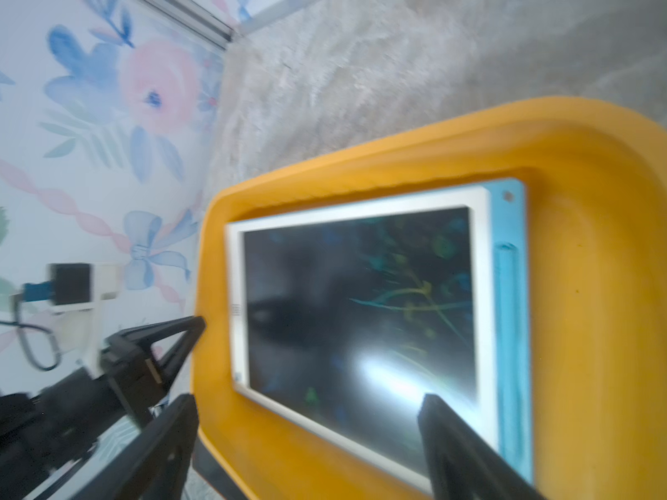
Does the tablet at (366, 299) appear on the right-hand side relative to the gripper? yes
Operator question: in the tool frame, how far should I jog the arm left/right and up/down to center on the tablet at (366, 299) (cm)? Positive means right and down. 3.9, 4.4
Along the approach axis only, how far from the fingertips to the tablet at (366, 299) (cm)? 11.8
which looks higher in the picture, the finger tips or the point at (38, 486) the finger tips
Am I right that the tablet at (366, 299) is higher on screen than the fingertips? yes
